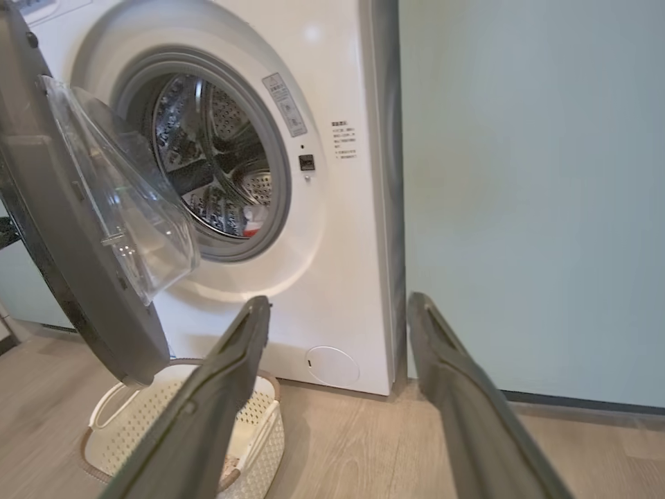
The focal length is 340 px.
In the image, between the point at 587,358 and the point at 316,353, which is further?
the point at 316,353

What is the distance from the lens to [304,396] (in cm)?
70.9

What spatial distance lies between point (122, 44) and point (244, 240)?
0.361 meters

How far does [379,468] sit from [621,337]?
42.3 cm

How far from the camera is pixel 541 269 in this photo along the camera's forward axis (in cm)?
45.0

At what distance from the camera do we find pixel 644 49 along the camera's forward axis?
0.315 metres

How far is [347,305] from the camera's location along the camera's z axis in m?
0.570

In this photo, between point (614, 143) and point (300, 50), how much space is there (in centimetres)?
37.5

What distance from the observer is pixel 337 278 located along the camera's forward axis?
0.548 meters

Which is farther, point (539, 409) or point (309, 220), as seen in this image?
point (539, 409)

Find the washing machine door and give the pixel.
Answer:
(31,229)

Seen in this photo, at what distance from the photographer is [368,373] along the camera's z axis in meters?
0.639

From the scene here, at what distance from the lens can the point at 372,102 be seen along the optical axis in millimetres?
409

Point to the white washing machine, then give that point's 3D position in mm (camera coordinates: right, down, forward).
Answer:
[336,242], at (7, -9, 515)

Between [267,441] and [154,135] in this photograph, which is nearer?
[267,441]

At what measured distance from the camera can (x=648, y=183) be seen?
0.368 m

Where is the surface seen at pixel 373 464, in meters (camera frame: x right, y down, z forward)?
(0.071, 0.365, 0.564)

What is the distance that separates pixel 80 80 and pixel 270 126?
33.2cm

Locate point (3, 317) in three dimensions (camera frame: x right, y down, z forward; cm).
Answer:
(-105.7, 21.7, 104.6)
